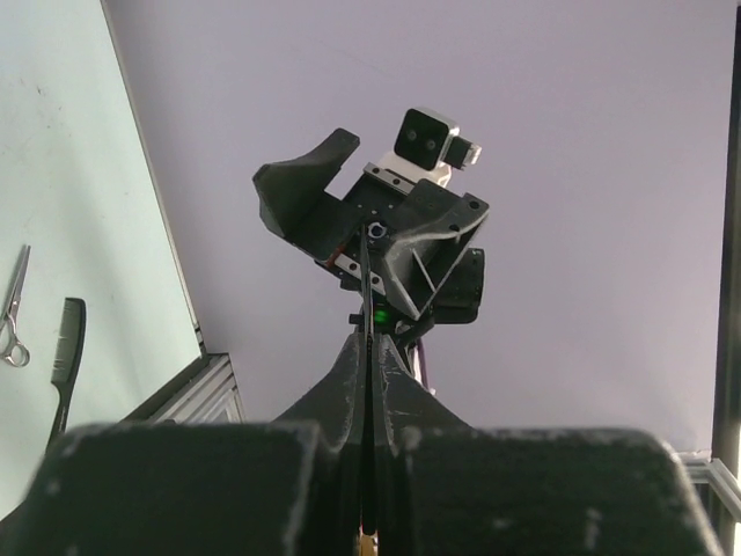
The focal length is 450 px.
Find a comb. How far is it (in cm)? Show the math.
Pixel: (71, 342)
Endpoints: (53, 439), (78, 298)
Size in pixels = sqrt((78 - 53)^2 + (439 - 298)^2) = 143 px
Physical size ≈ 18.0 cm
Distance from the camera = focal length * physical size / size in pixels = 450 * 18.0 / 143 = 56.6 cm
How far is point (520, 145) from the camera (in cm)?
74.6
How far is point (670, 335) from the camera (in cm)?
80.7
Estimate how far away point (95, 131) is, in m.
0.67
